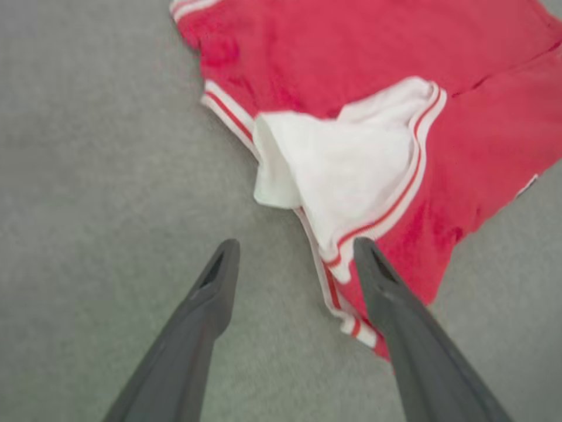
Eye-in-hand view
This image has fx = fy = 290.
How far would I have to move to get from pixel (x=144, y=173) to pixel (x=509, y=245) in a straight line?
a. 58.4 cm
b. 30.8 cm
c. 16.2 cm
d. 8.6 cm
b
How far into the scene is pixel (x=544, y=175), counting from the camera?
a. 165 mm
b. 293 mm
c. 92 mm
b
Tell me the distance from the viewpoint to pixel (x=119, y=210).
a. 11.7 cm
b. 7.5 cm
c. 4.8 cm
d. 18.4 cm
d
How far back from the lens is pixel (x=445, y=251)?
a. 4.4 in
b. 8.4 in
b
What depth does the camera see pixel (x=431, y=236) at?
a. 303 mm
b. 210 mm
b
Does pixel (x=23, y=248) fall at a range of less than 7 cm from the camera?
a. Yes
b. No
b
